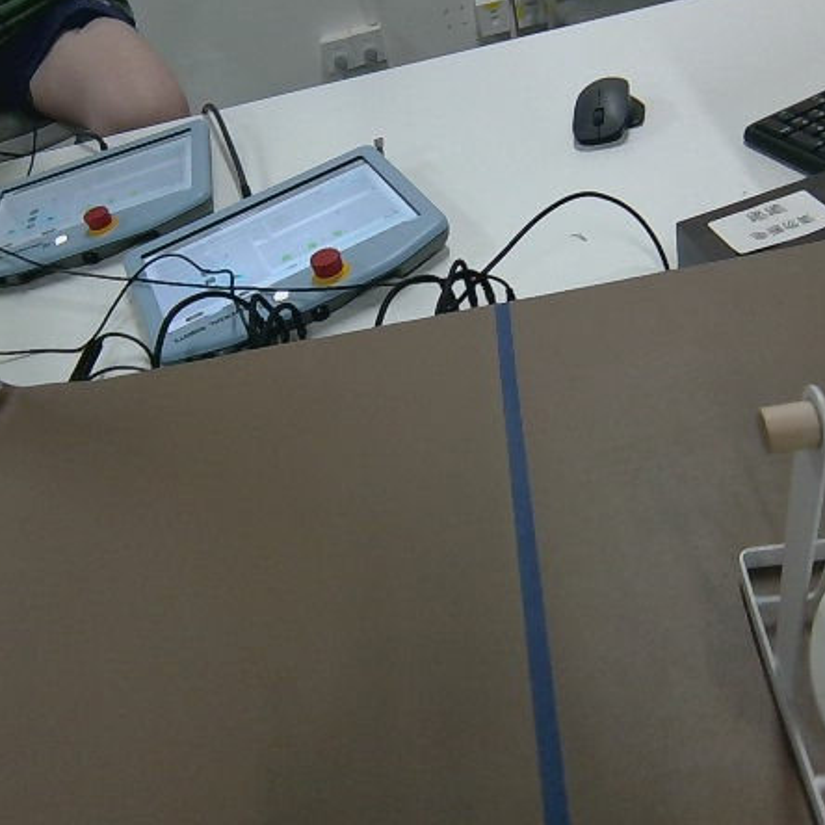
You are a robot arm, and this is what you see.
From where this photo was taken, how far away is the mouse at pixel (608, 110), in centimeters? 89.4 cm
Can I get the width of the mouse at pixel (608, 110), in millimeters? 74 mm
